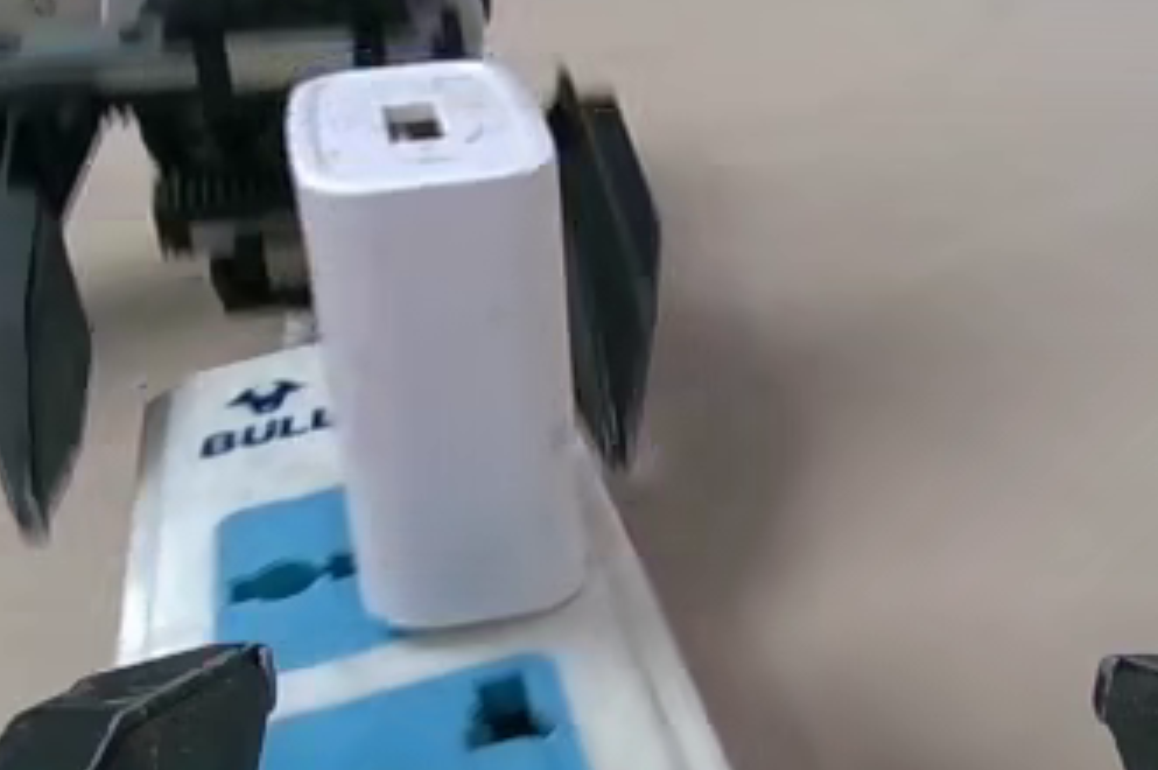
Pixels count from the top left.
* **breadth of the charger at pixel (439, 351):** 24 millimeters
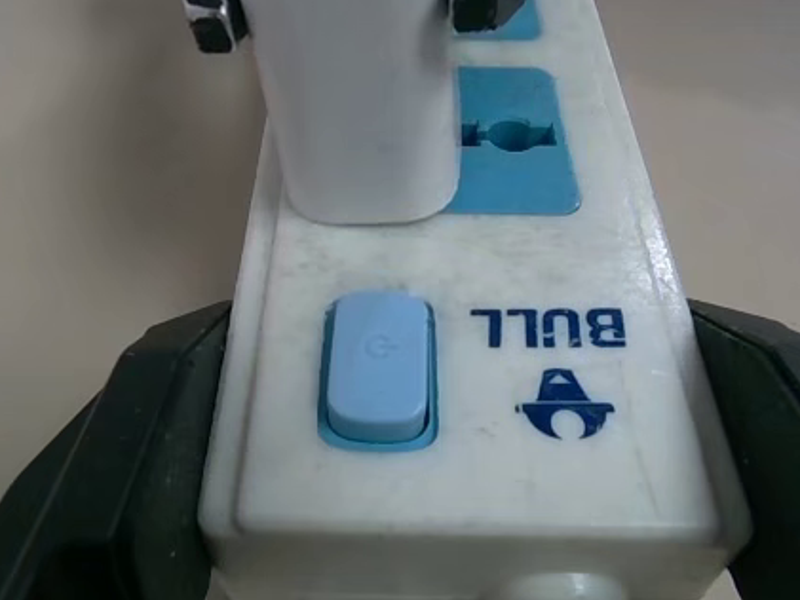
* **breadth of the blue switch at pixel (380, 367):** 12 millimeters
